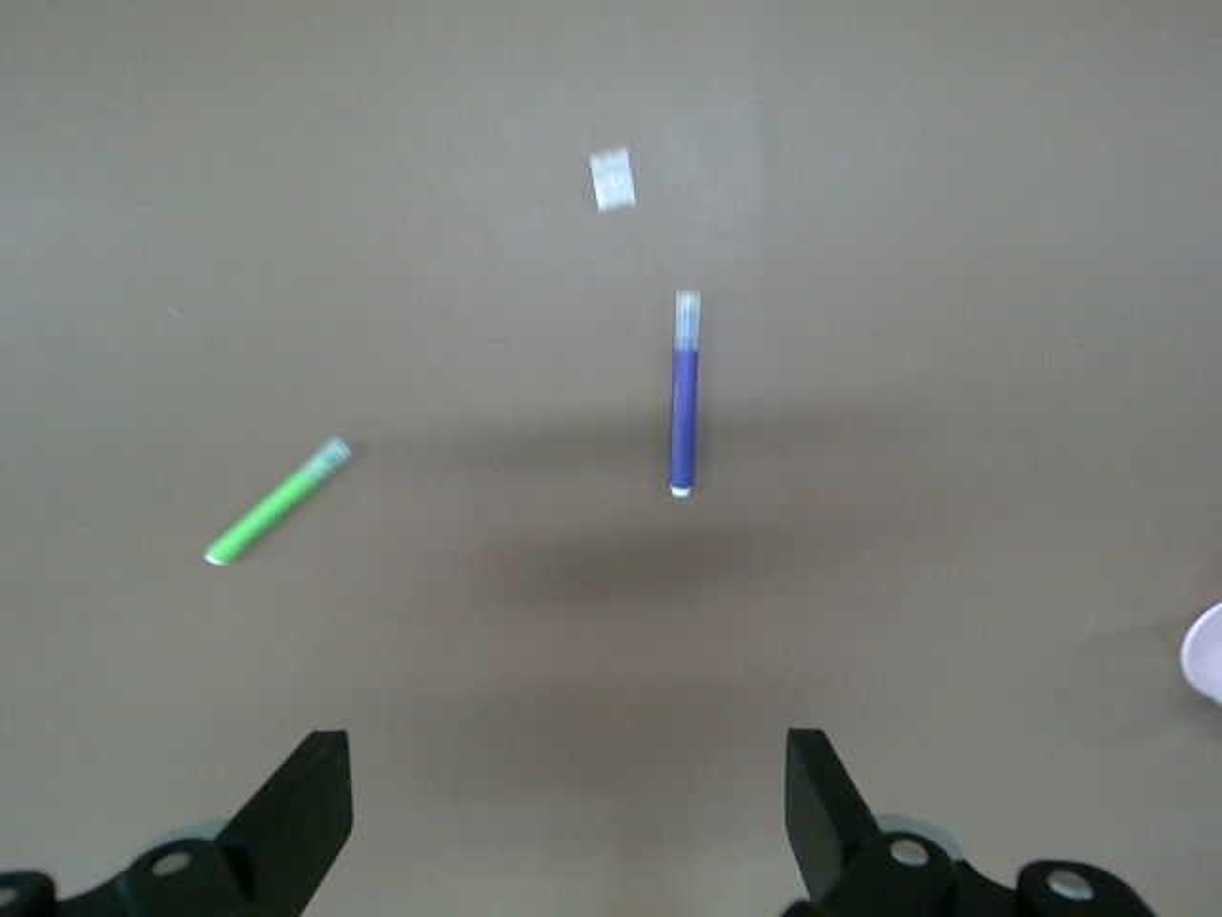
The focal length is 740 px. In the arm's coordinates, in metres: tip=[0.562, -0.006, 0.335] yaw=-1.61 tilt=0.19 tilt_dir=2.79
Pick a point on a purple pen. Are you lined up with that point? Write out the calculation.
Purple pen: pixel (684, 394)
Spot straight below the gripper: (629, 425)
Gap right in the picture ≈ 0.035 m
Gap up in the picture ≈ 0.021 m
Picture right, in the arm's axes = (cos(yaw), sin(yaw)) = (cos(-1.61), sin(-1.61)) = (-0.039, -0.999)
Picture up, in the arm's axes = (-sin(yaw), cos(yaw)) = (0.999, -0.039)
Move = gap right × picture right + gap up × picture up = 0.035 × (-0.039, -0.999) + 0.021 × (0.999, -0.039) = (0.020, -0.036) m
New position = tip + move = (0.562, -0.006) + (0.020, -0.036) = (0.582, -0.042) m
Length of the move = √(0.020² + (-0.036)²) = 0.041 m
Lined up (within 0.02 m)? 0.041 ≥ 0.02, so no
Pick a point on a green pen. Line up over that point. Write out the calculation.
Green pen: pixel (279, 503)
Spot straight below the gripper: (629, 425)
Gap right in the picture ≈ -0.243 m
Gap up in the picture ≈ -0.051 m
Picture right, in the arm's axes = (cos(yaw), sin(yaw)) = (cos(-1.61), sin(-1.61)) = (-0.039, -0.999)
Picture up, in the arm's axes = (-sin(yaw), cos(yaw)) = (0.999, -0.039)
Move = gap right × picture right + gap up × picture up = -0.243 × (-0.039, -0.999) + (-0.051) × (0.999, -0.039) = (-0.041, 0.245) m
New position = tip + move = (0.562, -0.006) + (-0.041, 0.245) = (0.521, 0.239) m
Length of the move = √((-0.041)² + 0.245²) = 0.248 m
Lined up before the move (within 0.02 m)? 0.248 ≥ 0.02, so no
